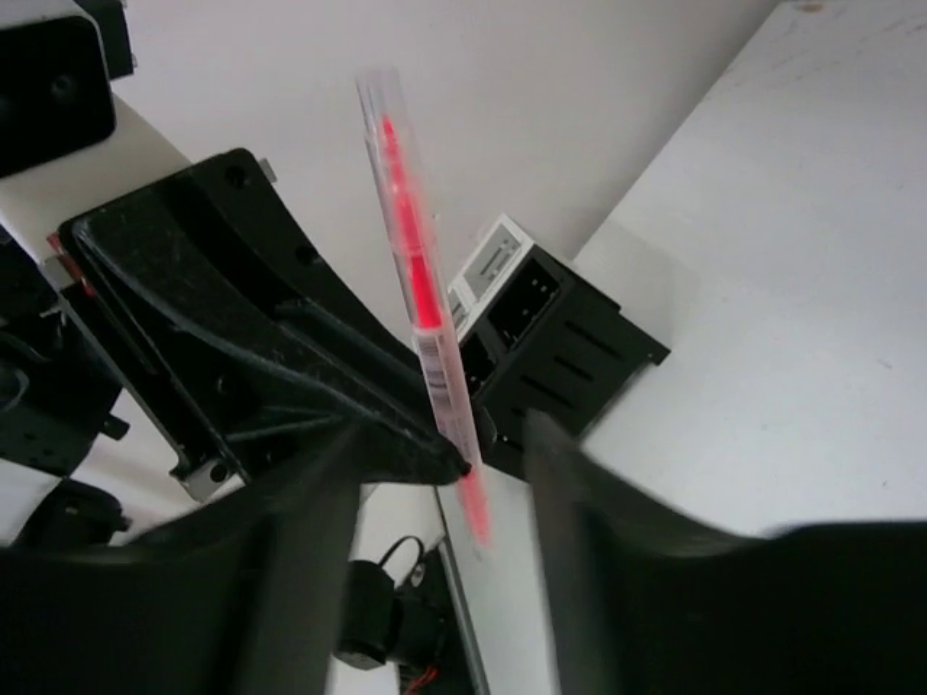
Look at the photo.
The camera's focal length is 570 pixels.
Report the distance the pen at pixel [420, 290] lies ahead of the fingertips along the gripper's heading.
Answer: 0.9 cm.
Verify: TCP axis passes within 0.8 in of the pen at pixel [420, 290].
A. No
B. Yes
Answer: A. No
